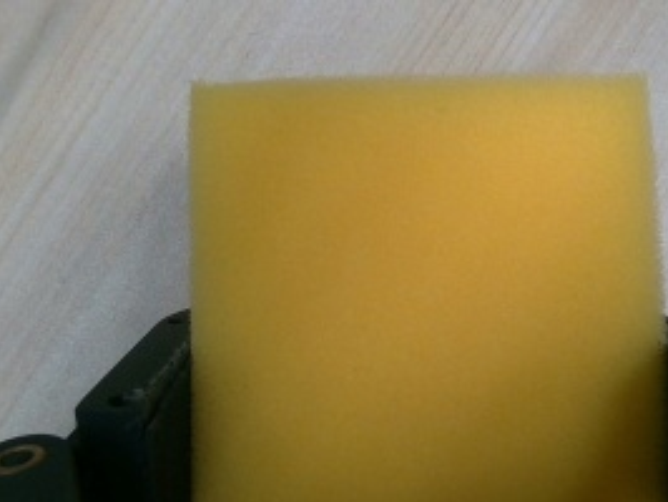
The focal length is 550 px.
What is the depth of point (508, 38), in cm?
11.5
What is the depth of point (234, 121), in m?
0.075
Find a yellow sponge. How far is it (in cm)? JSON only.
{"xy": [425, 330], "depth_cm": 7.2}
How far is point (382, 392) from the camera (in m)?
0.072
